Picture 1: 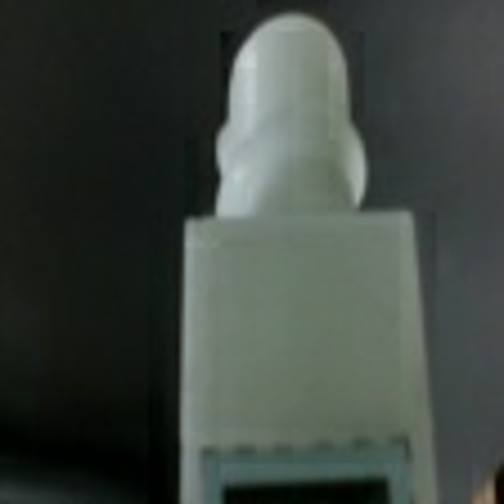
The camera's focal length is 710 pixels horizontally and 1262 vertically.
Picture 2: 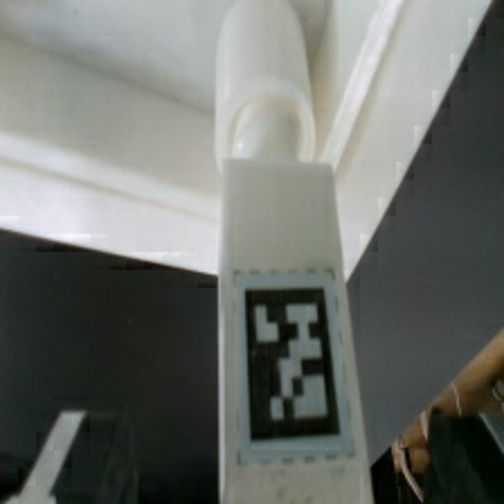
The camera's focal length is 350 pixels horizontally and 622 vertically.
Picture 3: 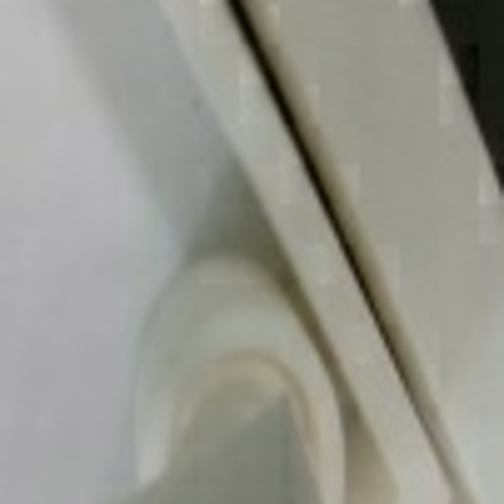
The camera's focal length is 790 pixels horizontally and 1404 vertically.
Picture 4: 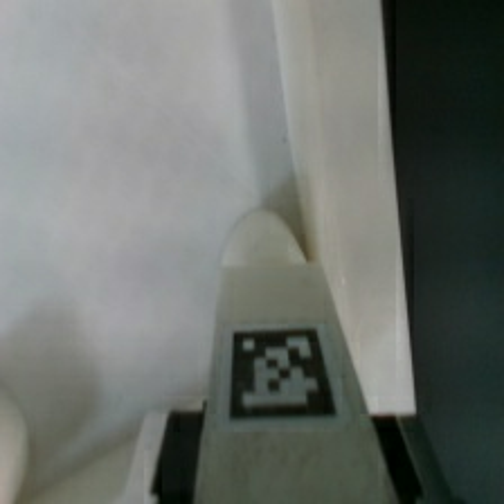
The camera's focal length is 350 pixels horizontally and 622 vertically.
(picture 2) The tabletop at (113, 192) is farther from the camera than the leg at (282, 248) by 36 millimetres.
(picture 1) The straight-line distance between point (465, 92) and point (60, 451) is 281 millimetres.
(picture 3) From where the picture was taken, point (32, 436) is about 143 millimetres away.
